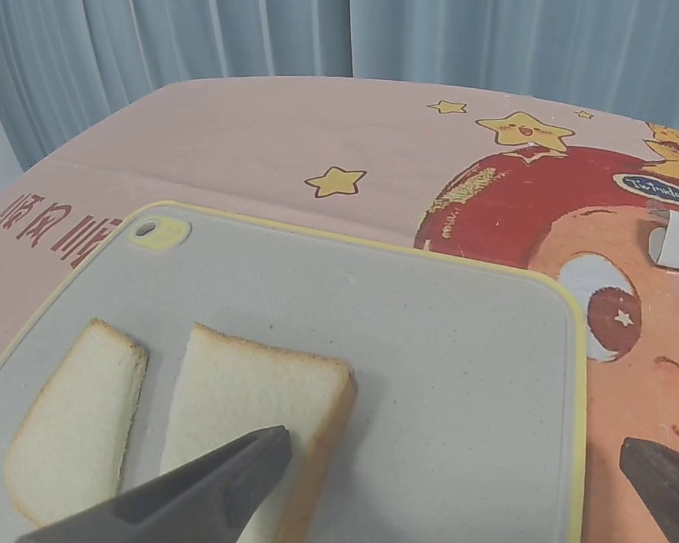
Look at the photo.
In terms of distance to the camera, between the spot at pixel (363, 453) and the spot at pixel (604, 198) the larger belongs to the spot at pixel (604, 198).
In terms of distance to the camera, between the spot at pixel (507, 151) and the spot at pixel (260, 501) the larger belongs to the spot at pixel (507, 151).
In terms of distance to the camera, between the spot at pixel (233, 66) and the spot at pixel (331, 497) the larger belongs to the spot at pixel (233, 66).
